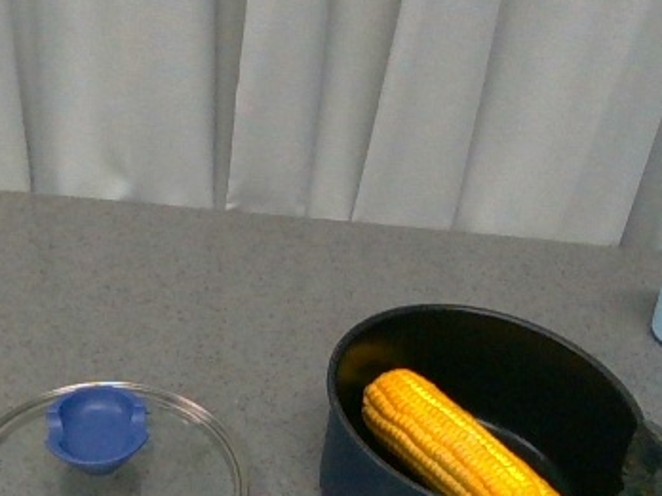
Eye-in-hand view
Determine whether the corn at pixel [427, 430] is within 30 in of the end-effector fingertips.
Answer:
Yes.
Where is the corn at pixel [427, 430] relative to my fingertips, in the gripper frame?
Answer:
Right by 3.8 in; down by 8.0 in; forward by 9.8 in.
